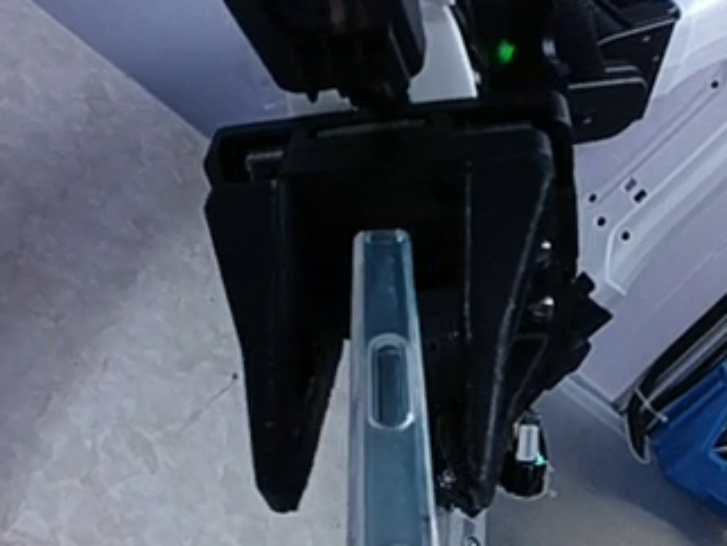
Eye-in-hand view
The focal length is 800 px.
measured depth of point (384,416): 10.6 cm
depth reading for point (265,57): 17.0 cm
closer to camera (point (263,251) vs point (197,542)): point (263,251)
